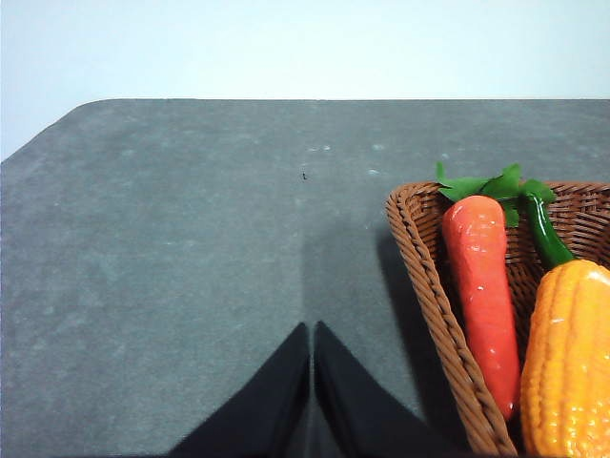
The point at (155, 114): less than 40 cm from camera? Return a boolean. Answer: false
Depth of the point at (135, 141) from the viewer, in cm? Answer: 56.2 cm
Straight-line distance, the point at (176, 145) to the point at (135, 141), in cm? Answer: 5.7 cm
